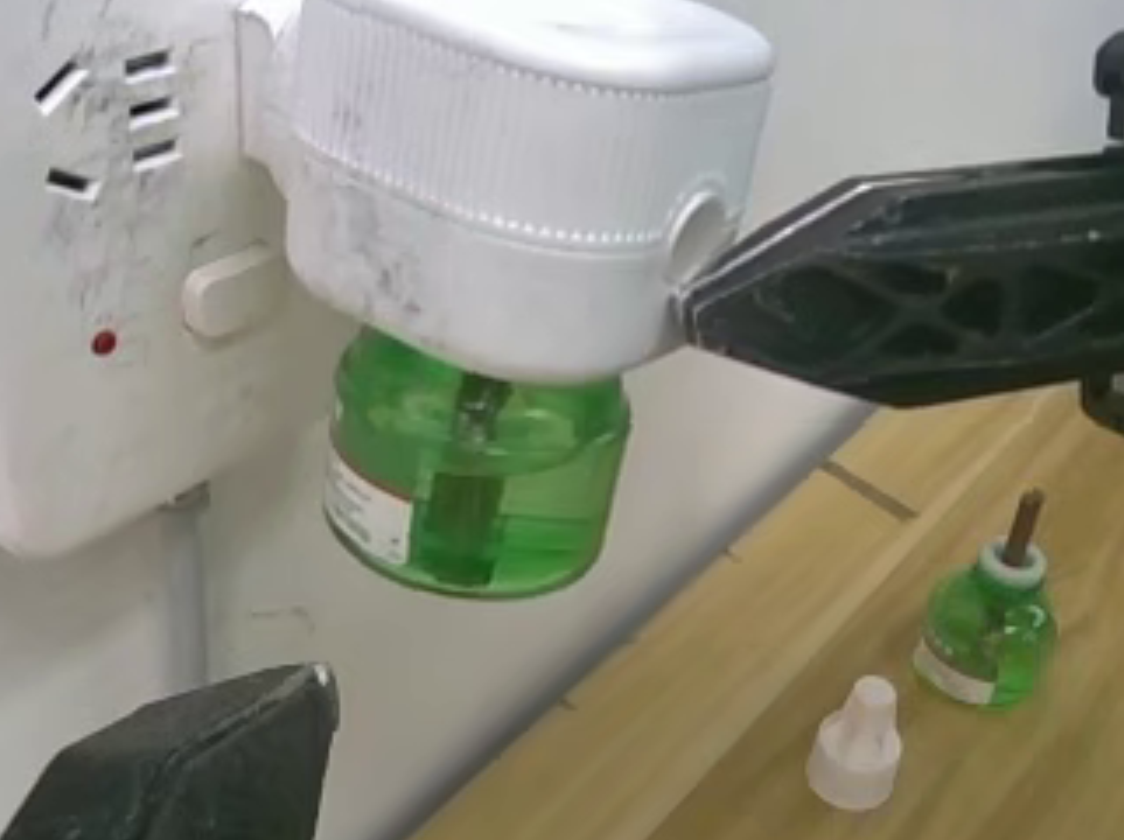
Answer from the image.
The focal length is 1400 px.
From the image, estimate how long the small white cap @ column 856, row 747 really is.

1.7 inches

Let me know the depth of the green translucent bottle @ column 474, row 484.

7.3 inches

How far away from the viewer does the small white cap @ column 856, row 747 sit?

16.2 inches

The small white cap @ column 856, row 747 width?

1.0 inches

